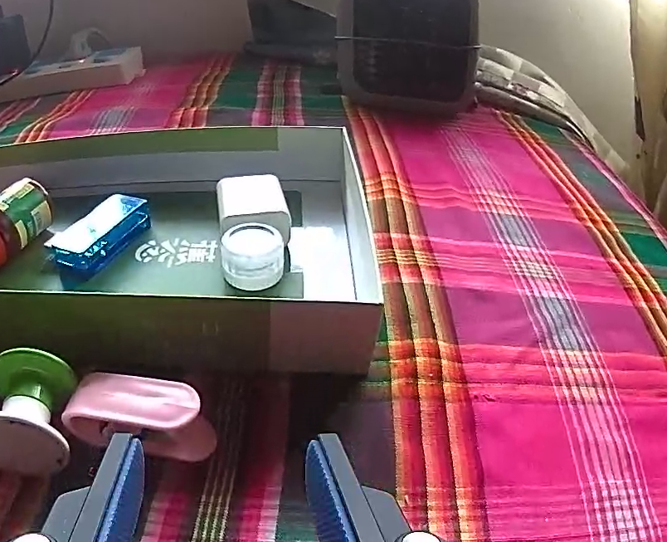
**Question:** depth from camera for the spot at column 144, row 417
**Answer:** 138 mm

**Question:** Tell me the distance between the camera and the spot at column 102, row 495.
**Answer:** 82 mm

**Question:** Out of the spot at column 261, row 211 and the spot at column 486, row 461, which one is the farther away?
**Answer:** The spot at column 261, row 211

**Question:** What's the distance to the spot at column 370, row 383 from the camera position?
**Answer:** 185 mm

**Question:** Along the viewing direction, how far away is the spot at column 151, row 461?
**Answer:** 150 mm

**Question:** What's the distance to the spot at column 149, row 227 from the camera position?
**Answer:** 252 mm

